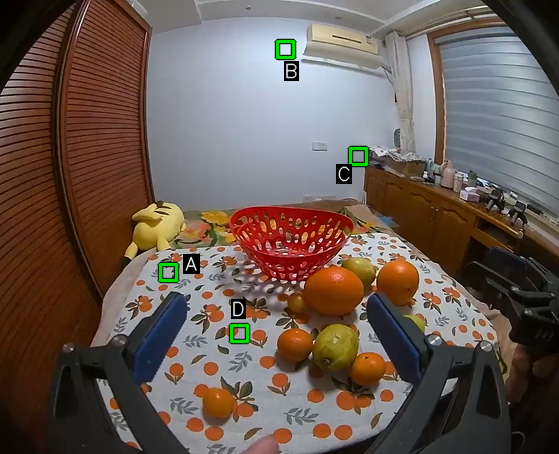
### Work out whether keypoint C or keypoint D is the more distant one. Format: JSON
{"value": "keypoint C"}

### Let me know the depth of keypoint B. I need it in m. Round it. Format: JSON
{"value_m": 1.7}

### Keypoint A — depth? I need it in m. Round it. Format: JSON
{"value_m": 0.4}

